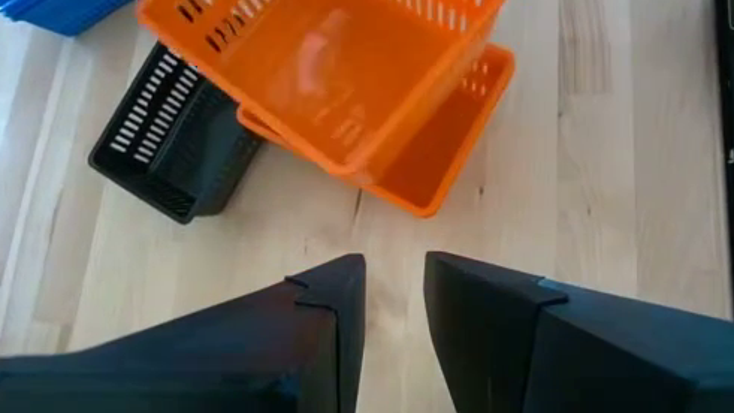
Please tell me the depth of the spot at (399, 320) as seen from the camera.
Its depth is about 0.337 metres.

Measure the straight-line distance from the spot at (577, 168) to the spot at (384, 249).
That's roughly 0.146 metres.

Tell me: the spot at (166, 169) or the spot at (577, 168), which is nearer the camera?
The closer one is the spot at (577, 168).

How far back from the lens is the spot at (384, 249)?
Approximately 0.352 metres.

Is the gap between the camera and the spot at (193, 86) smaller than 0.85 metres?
yes

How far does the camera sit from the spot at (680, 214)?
0.323 metres, roughly.

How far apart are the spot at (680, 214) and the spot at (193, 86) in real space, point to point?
~0.383 metres

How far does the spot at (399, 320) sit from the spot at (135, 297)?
Close to 0.213 metres.

